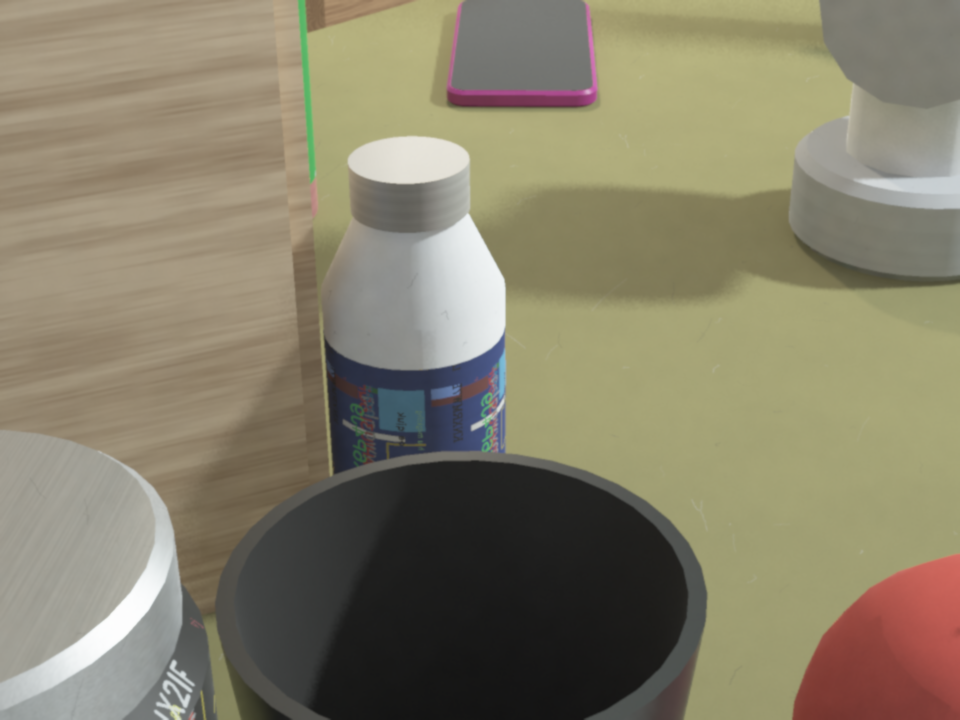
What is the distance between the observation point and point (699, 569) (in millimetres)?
256

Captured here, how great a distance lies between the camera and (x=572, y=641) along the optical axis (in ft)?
0.96

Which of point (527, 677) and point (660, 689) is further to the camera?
point (527, 677)

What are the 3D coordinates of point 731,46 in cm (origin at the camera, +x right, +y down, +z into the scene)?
(13.0, -16.2, 81.3)

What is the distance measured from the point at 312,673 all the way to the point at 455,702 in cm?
3.4

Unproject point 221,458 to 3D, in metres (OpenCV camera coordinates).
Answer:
(-0.065, 0.025, 0.395)

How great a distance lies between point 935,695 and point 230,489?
0.19m

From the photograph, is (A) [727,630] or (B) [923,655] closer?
(B) [923,655]

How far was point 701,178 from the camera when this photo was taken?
66.4 cm

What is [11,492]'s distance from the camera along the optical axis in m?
0.21

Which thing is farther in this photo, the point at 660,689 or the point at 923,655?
the point at 923,655

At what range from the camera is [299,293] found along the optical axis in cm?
38.7

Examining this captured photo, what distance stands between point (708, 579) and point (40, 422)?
180mm

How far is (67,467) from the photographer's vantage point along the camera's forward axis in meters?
0.21

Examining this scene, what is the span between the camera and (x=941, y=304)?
56.3 cm

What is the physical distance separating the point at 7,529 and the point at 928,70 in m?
0.42

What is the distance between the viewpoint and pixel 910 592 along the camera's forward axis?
1.006ft
